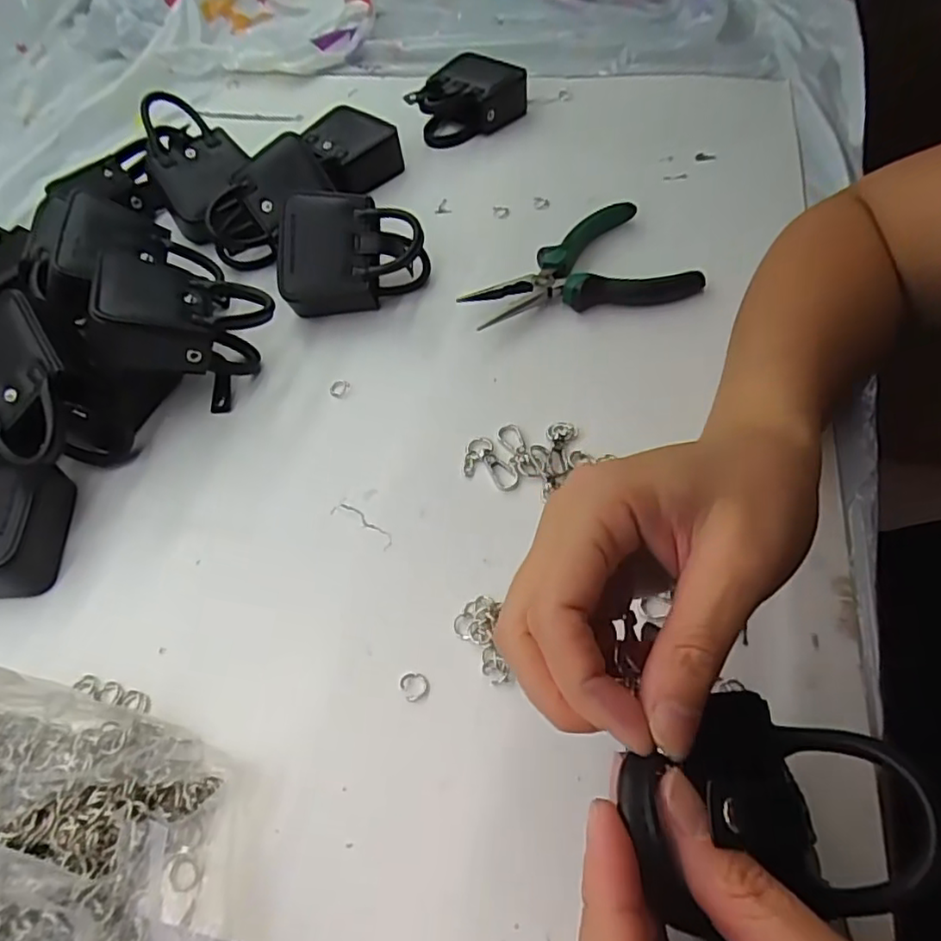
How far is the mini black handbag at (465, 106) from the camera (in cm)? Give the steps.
Edges: (424, 126), (527, 75)
True span across the line of sight ≈ 10.3 cm
Span in the image = √((527 − 424)² + (126 − 75)²) = 115 px
Focal length ≈ 620 px
Depth = focal length × true span ÷ span in the image = 620 × 10.3 ÷ 115 = 55.5 cm
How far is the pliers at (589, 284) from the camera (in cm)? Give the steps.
Edges: (460, 302), (700, 271)
True span across the line of sight ≈ 16.9 cm
Span in the image = √((700 − 460)² + (302 − 271)²) = 242 px
Depth = focal length × true span ÷ span in the image = 620 × 16.9 ÷ 242 = 43.3 cm
